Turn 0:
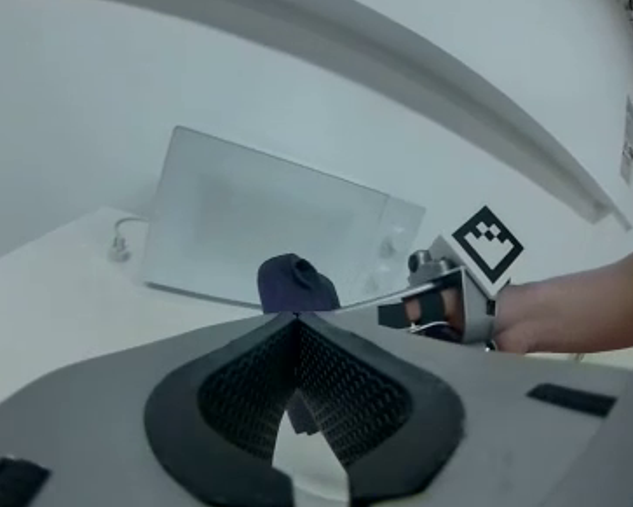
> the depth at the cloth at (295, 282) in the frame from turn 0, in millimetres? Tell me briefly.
Depth: 232 mm.
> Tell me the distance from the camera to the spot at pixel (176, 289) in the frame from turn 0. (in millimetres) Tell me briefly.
I'd estimate 417 mm.
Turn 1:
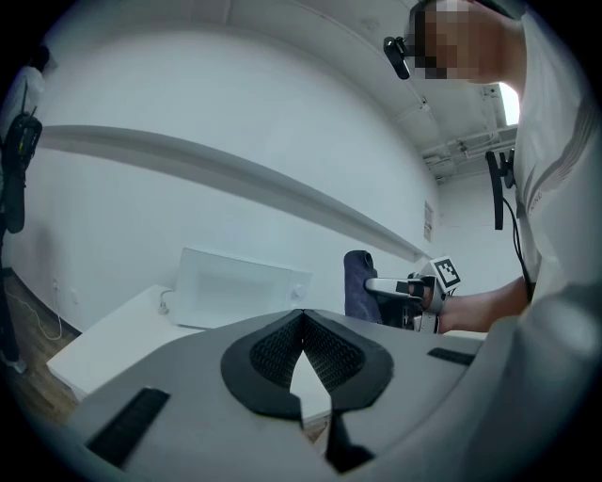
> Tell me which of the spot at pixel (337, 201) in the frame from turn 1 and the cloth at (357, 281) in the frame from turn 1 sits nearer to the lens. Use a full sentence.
That would be the cloth at (357, 281) in the frame from turn 1.
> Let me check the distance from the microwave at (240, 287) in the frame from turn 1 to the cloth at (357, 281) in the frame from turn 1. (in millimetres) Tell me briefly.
Just about 361 mm.
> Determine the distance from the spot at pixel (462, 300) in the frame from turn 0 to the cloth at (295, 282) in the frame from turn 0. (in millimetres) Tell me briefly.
I'd say 136 mm.
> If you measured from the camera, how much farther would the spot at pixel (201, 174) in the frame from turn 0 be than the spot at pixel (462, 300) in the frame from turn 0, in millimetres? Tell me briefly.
Around 133 mm, I think.
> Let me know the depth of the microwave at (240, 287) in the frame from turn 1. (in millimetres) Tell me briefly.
Estimated at 425 mm.
